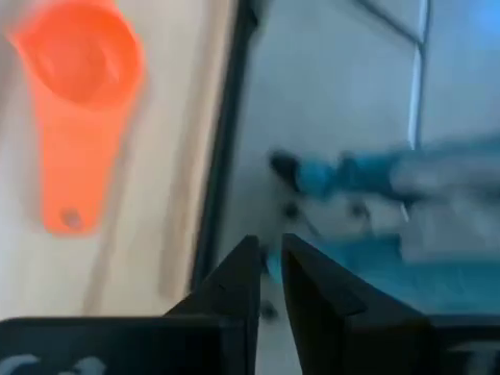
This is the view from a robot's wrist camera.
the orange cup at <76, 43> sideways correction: left by 4.0 in
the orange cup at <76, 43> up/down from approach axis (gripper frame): up by 2.7 in
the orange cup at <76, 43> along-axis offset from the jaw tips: 4.4 in
